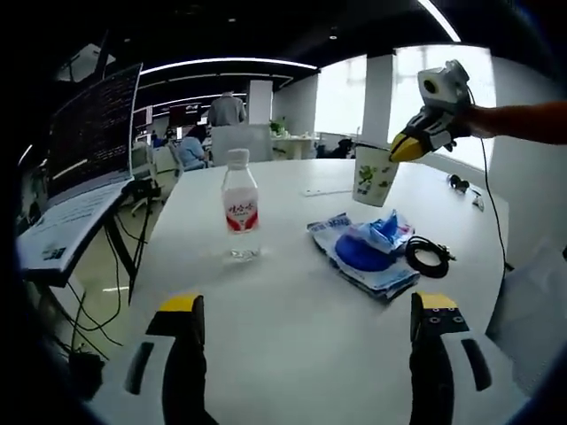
Q: For the log: distance between the surface at 357,66 and the surface at 338,113?
A: 75.8 cm
B: 115.9 cm
A: B: 115.9 cm
Q: the surface at 306,201 further than 80 cm from cam
A: Yes
B: No
A: B: No
Q: depth from camera for the surface at 357,66
A: 267.4 cm
B: 633.1 cm
C: 411.5 cm
D: 974.1 cm
A: A: 267.4 cm
Q: How far from the camera would you say the surface at 248,290 is?
A: 52.1 cm
B: 24.3 cm
C: 111.8 cm
A: B: 24.3 cm
Q: How far is the surface at 338,113 from me, looking through this camera?
A: 199.7 cm
B: 349.3 cm
A: B: 349.3 cm
Q: I'd like the distance from the camera to the surface at 319,284.
A: 26.3 cm
B: 55.3 cm
A: A: 26.3 cm
